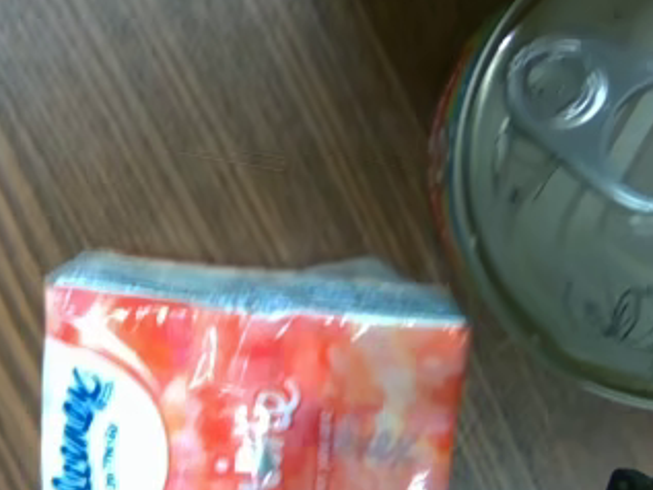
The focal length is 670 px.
> Give me the depth of the surface at (x=143, y=386). Answer in cm. Leave out the unit.
11.4
> Report the point-to-point distance between the surface at (x=303, y=93) and the surface at (x=27, y=346). Answer in cm. Leave out the unit.
7.9
> Farther one, the surface at (x=262, y=377) or the surface at (x=307, y=204)?
surface at (x=307, y=204)
